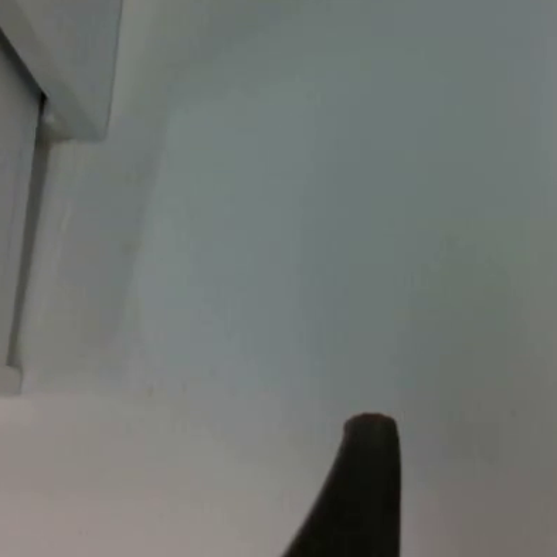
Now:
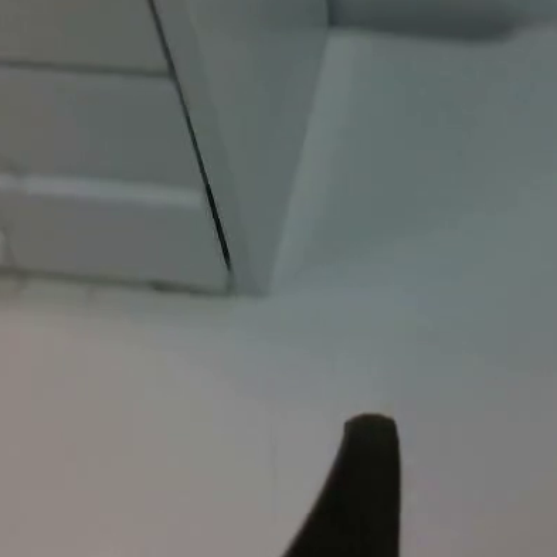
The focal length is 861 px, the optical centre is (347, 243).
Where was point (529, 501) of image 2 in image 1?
[419, 325]
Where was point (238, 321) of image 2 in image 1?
[78, 174]
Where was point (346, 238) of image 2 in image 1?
[191, 61]
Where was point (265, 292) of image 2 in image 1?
[105, 136]
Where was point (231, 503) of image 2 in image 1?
[99, 378]
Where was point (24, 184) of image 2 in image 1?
out of view
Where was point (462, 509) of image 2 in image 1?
[350, 345]
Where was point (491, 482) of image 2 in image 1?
[377, 312]
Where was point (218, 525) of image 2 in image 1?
[88, 402]
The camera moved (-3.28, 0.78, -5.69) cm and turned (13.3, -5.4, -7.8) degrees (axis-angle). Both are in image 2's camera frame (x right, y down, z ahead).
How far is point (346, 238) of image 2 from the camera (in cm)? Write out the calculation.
In image 1: (191, 61)
Lens distortion: small
With the camera's turn undone = (191, 61) rotated by (-13.3, 5.4, 7.8) degrees = (288, 251)
Shift in x = 288 − 346 = -58 px
Pixels from centre = 288 − 347 = -59 px
Depth = (focal length × move right − pixels from centre × move ahead) / shift = (861 × (-3.28) − (-59) × (-5.69)) / (-58) = (-2824.08 − 335.71) / (-58) = -3159.79 / (-58) = 54.5 cm
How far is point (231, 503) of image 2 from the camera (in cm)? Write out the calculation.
In image 1: (99, 378)
Lens distortion: small
With the camera's turn undone = (99, 378) rotated by (-13.3, 5.4, 7.8) degrees = (142, 556)
Shift in x = 142 − 231 = -89 px
Pixels from centre = 142 − 347 = -205 px
Depth = (focal length × move right − pixels from centre × move ahead) / shift = (861 × (-3.28) − (-205) × (-5.69)) / (-89) = (-2824.08 − 1166.45) / (-89) = -3990.53 / (-89) = 44.8 cm
